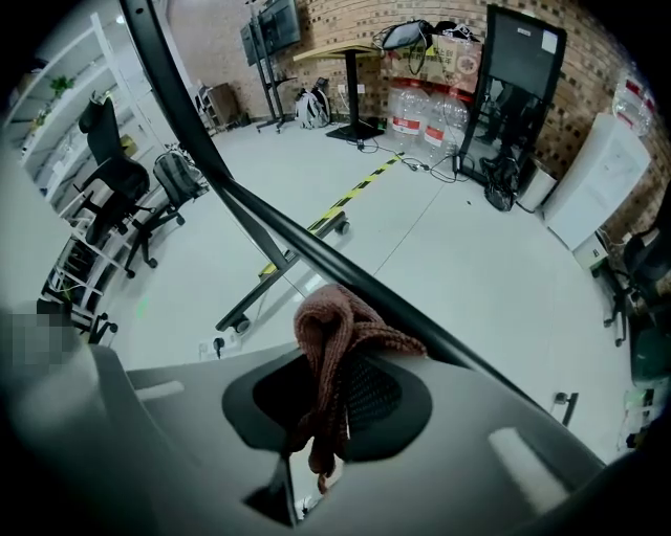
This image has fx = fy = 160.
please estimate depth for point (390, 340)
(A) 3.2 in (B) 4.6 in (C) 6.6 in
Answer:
(A) 3.2 in
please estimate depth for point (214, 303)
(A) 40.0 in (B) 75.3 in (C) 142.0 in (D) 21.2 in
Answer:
(D) 21.2 in
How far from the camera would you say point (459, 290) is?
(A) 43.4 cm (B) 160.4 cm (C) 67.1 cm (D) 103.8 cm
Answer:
(A) 43.4 cm
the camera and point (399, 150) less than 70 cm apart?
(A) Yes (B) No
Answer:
(B) No
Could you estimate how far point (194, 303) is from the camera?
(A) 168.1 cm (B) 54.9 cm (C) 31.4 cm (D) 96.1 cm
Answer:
(B) 54.9 cm
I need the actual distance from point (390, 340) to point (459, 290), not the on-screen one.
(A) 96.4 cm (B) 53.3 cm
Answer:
(B) 53.3 cm
